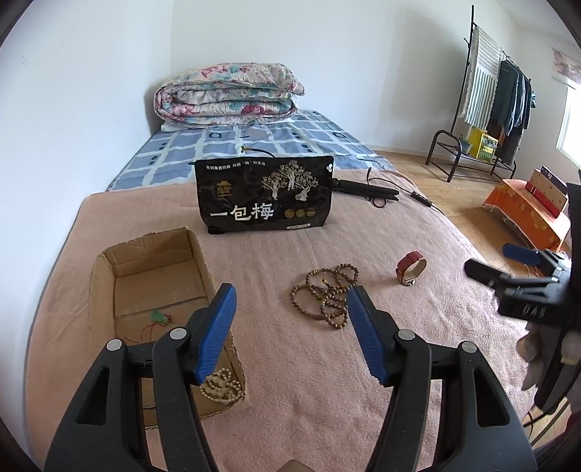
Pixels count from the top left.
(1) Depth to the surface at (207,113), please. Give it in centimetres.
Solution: 94.3 cm.
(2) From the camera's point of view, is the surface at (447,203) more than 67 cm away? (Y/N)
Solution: Y.
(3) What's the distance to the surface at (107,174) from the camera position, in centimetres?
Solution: 55.4 cm.
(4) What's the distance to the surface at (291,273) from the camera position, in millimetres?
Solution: 362 mm.
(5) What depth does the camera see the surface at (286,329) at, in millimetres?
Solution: 287 mm.
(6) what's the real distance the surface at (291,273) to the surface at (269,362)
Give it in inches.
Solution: 5.9 in.
